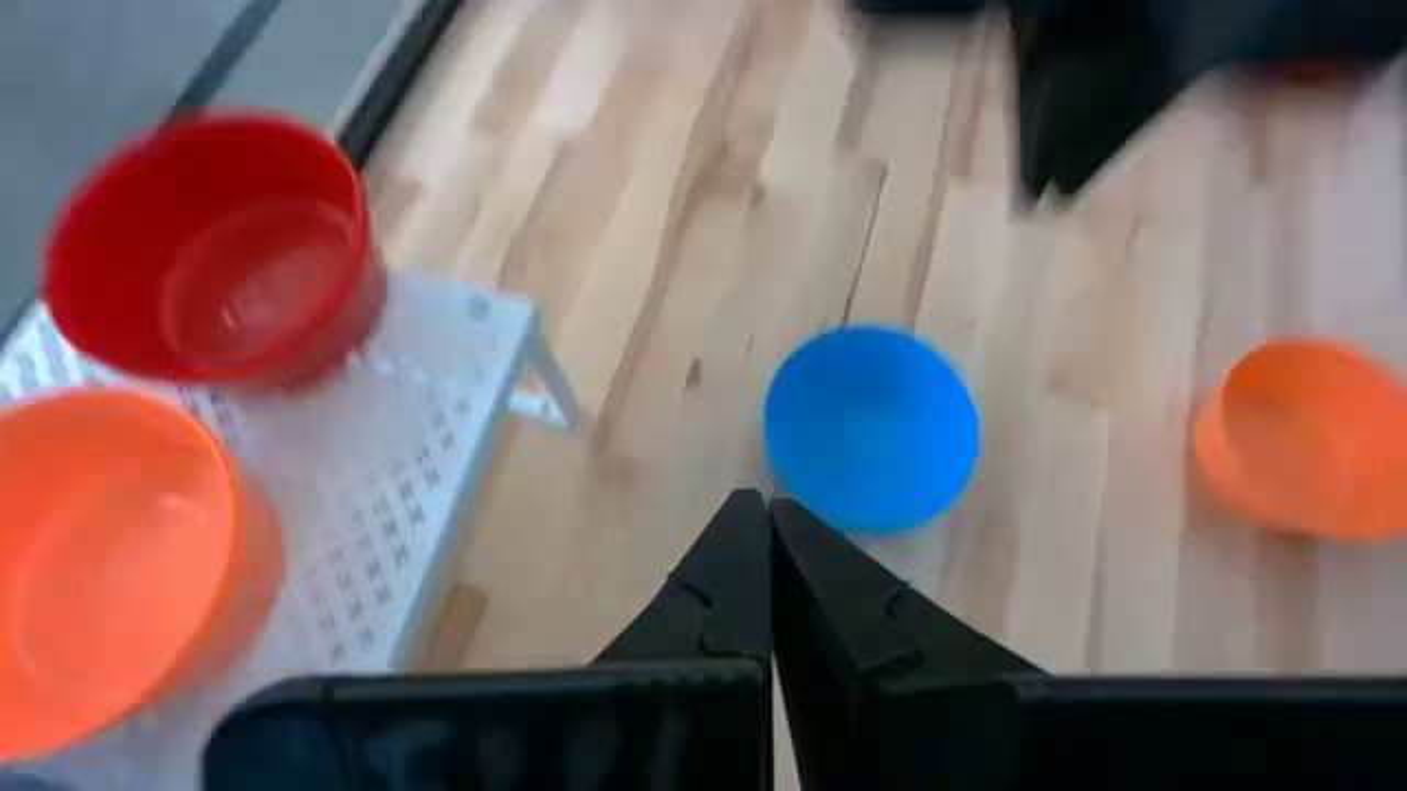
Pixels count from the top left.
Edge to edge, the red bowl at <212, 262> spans 121 mm.
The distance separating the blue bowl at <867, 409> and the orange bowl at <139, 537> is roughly 340 mm.
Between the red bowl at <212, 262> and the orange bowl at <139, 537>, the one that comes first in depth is the orange bowl.
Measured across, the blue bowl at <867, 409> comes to 119 mm.
